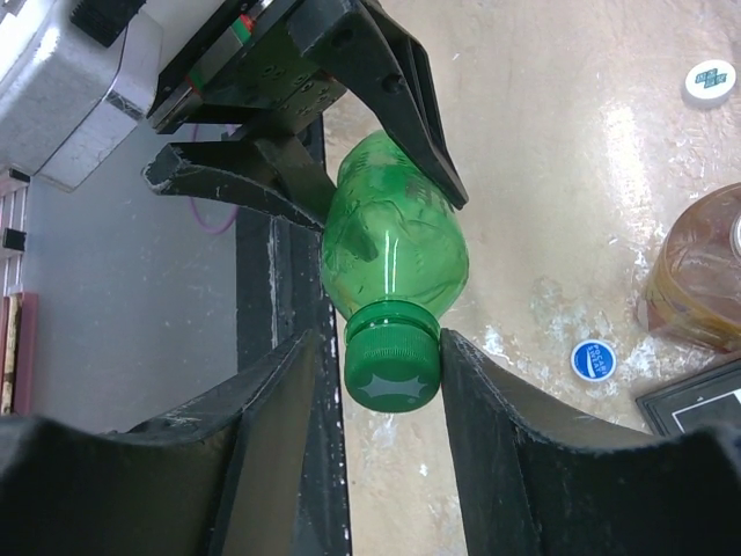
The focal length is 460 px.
If you average the pixel positions of the white cap seen at [711, 80] and the translucent green plastic bottle seen at [395, 254], is the result to the right or left of the translucent green plastic bottle seen at [395, 254]?

right

To stretch a string straight from the camera to one object, which needs the longer string, the white cap seen at [711, 80] or the translucent green plastic bottle seen at [395, 254]?

the white cap

Which object has less sideways clearance from the picture's left border, the green cap seen at [391, 358] or the white cap seen at [711, 80]?

the green cap

If this photo were flipped upside down, would the translucent green plastic bottle seen at [395, 254] appear above the white cap seen at [711, 80]?

yes

With only the camera's flash lighting them and equally reflective surfaces, which should I tell someone will look dimmer, the translucent green plastic bottle seen at [395, 254] or the white cap seen at [711, 80]?

the white cap

